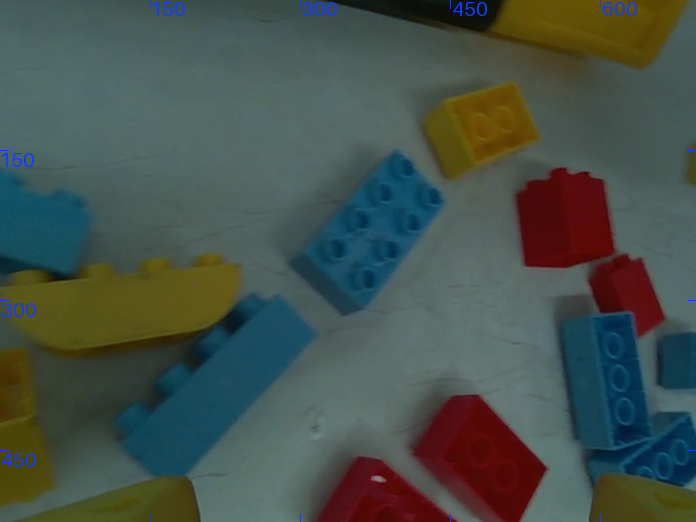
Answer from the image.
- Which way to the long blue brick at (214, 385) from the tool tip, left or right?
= left
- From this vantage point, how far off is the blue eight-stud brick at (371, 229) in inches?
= 8.1
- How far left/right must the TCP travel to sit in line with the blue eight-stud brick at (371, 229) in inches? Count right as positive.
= -0.3
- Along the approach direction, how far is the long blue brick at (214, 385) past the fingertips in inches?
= 2.4
